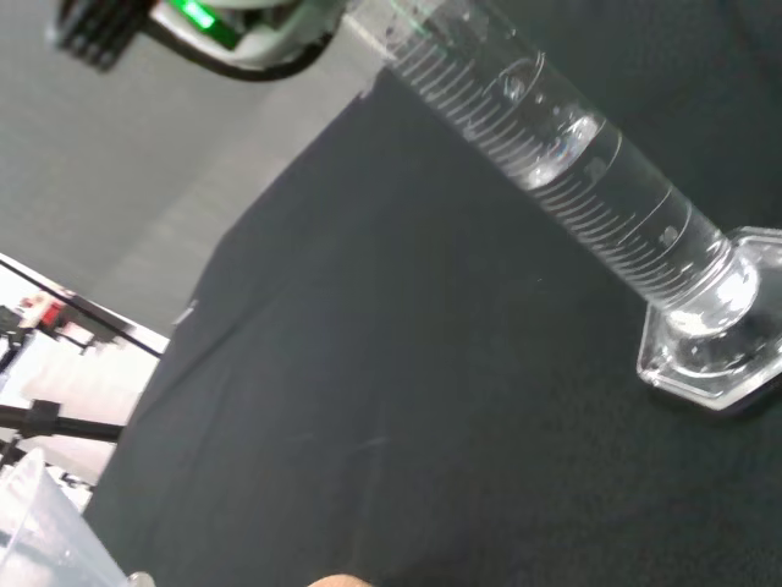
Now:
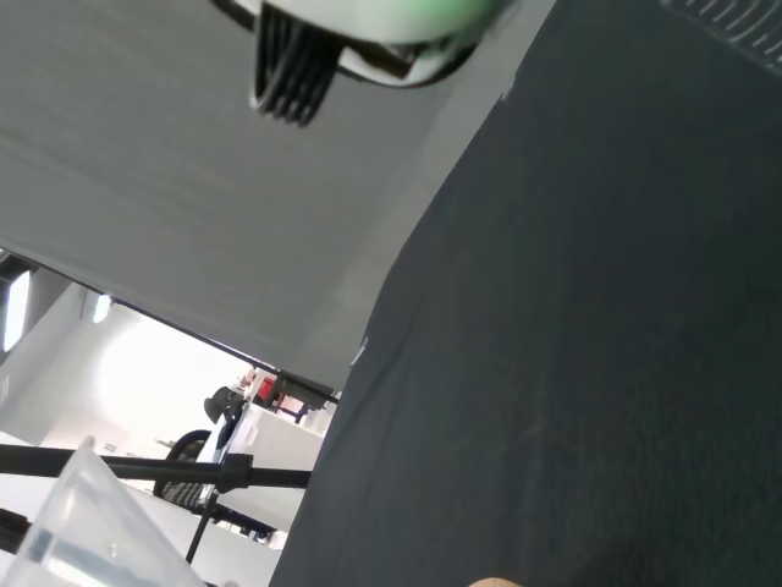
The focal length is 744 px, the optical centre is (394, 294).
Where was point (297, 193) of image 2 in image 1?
[124, 122]
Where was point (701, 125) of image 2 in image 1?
[540, 214]
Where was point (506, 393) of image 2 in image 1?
[349, 400]
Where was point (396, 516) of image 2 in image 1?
[227, 492]
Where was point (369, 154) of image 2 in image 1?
[210, 98]
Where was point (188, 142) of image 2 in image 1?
[8, 44]
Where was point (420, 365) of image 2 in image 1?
[260, 348]
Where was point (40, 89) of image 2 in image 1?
out of view
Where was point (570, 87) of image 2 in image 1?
[430, 119]
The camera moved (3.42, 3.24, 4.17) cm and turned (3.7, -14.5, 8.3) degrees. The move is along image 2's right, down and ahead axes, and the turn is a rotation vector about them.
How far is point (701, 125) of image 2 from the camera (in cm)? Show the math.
Match in image 1: (540, 214)
Lens distortion: small
Without the rotation = (540, 214) rotated by (-3.7, 14.5, -8.3) degrees = (737, 221)
Disparity in y = 221 - 125 = 96 px
Pixels from centre = 221 - 294 = -73 px
Depth = (focal length * move down - pixels from centre * move ahead) / disparity = (744 * 3.24 - (-73) * 4.17) / 96 = (2410.56 - (-304.41)) / 96 = 2714.97 / 96 = 28.3 cm
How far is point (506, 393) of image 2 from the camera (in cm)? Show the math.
Match in image 1: (349, 400)
Lens distortion: small
Without the rotation = (349, 400) rotated by (-3.7, 14.5, -8.3) degrees = (559, 444)
Disparity in x = 559 - 506 = 53 px
Pixels from centre = 559 - 394 = 165 px
Depth = (focal length * move right - pixels from centre * move ahead) / disparity = (744 * 3.42 - 165 * 4.17) / 53 = (2544.48 - 688.05) / 53 = 1856.43 / 53 = 35.0 cm
